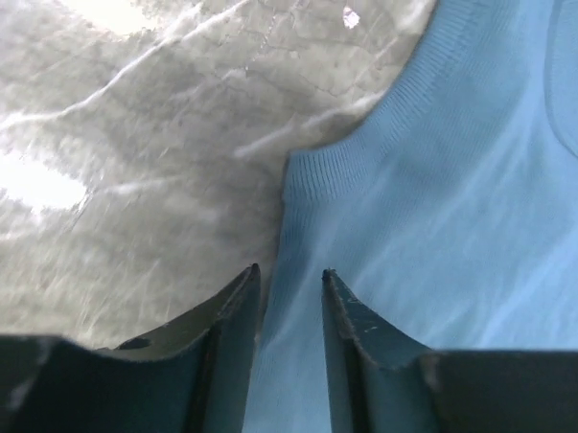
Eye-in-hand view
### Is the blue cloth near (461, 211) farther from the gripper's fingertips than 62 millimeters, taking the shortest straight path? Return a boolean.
true

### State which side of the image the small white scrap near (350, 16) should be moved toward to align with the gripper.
left

